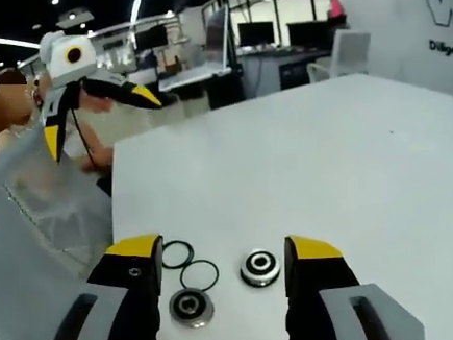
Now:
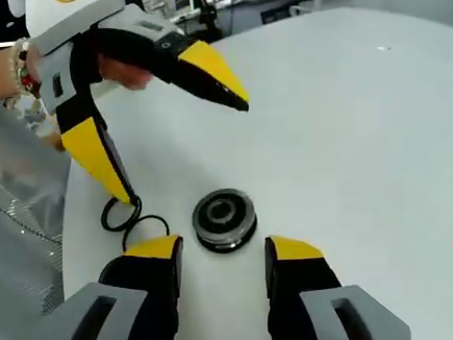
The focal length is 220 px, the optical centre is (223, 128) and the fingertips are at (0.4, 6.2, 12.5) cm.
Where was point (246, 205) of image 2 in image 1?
[275, 259]
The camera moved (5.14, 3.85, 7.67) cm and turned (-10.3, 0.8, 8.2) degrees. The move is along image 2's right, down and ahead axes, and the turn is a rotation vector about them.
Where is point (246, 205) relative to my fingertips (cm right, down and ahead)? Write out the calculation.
Match in image 1: (275, 259)
Lens distortion: too large to triangulate
Depth by eye ≈ 13.3 cm
Right of the camera ≈ 1.4 cm
Down from the camera ≈ 4.9 cm
Offset = (right, down, depth) - fingertips = (1.4, 4.9, 13.3) - (0.4, 6.2, 12.5) = (1.0, -1.3, 0.8) cm
Would the fingertips close on that exact spot? maybe
